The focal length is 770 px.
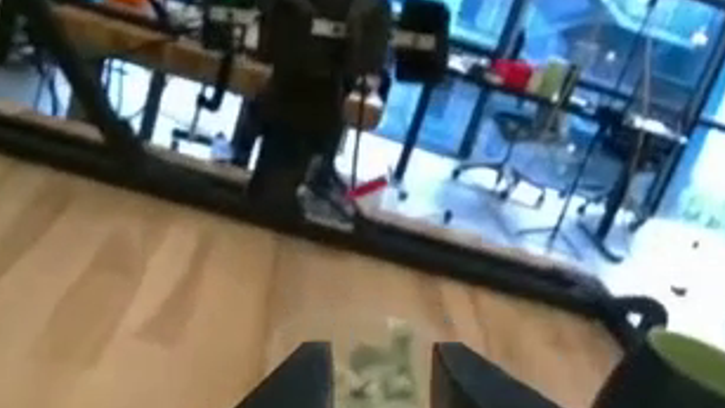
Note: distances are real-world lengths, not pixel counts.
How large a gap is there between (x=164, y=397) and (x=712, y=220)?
494.9cm

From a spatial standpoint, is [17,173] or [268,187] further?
[268,187]

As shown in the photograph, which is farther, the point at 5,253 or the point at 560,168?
the point at 560,168

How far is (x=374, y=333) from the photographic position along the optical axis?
530mm

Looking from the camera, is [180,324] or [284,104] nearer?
[180,324]

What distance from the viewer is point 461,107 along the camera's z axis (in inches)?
176.67

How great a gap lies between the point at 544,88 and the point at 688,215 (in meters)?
1.291

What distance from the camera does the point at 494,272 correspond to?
81.8 centimetres

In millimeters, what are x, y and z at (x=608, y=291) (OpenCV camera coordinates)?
(265, 95, 843)

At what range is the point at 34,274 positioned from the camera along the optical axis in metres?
0.526

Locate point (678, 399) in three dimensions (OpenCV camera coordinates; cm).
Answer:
(17.9, 11.1, 43.8)

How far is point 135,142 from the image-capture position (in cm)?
76.8

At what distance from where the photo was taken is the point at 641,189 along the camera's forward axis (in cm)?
479.8

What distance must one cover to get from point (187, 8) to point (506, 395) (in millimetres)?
1989

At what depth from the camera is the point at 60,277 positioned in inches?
21.06

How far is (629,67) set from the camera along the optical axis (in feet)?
15.315

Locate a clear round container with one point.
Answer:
[376, 395]

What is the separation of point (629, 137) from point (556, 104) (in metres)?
0.541
